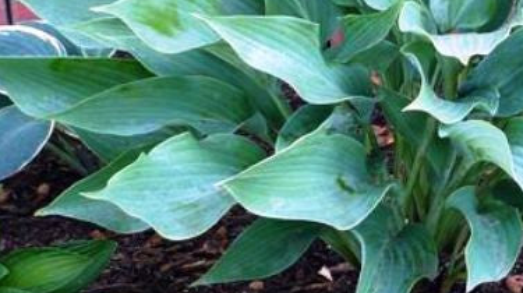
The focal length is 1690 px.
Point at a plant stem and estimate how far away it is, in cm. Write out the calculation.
Pixel: (417, 165)
Edge pixels: (405, 214), (431, 117)
Size in the image = √((431 − 405)² + (214 − 117)²) = 100 px
Real size ≈ 8.9 cm
Depth = focal length × real size / size in the image = 1690 × 8.9 / 100 = 150.4 cm
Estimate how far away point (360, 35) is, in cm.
142.2
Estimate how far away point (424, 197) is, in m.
1.566
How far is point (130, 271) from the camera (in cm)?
170.7
